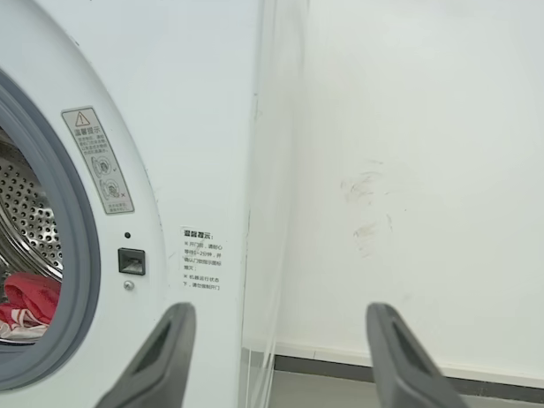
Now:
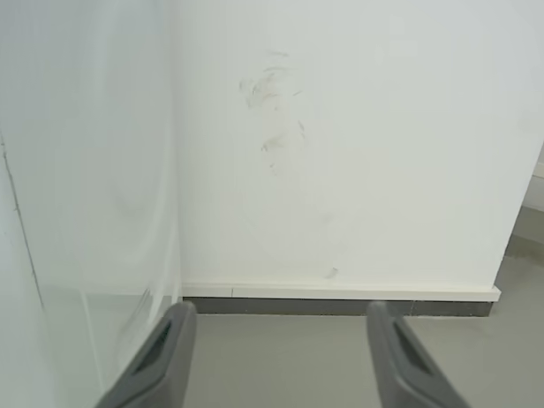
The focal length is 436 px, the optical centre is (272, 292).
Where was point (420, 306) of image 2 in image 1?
[490, 388]
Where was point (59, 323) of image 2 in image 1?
[243, 358]
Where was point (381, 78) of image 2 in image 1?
[463, 185]
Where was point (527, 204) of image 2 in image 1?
out of view
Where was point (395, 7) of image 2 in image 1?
[478, 130]
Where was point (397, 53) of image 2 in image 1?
[478, 166]
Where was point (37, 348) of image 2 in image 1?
[230, 372]
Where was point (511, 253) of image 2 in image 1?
out of view
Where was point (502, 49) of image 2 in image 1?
out of view
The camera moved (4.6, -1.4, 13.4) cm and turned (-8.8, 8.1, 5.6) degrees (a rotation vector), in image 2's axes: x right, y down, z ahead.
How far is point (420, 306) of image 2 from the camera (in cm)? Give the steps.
Match in image 1: (490, 388)
Lens distortion: small
Corrected for the turn = (490, 388) rotated by (8.8, -8.1, -5.6) degrees = (419, 299)
Disparity in y = 299 - 306 = -7 px, too small to triangulate
Depth ~ 99.1 cm
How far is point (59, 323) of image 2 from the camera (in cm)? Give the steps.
Match in image 1: (243, 358)
Lens distortion: small
Corrected for the turn = (243, 358) rotated by (8.8, -8.1, -5.6) degrees = (184, 297)
Disparity in x = 184 - 59 = 125 px
Pixels from centre = 184 - 272 = -88 px
Depth = (focal length * move right - pixels from centre * move ahead) / disparity = (436 * 4.6 - (-88) * 13.4) / 125 = (2005.6 - (-1179.2)) / 125 = 3184.8 / 125 = 25.5 cm
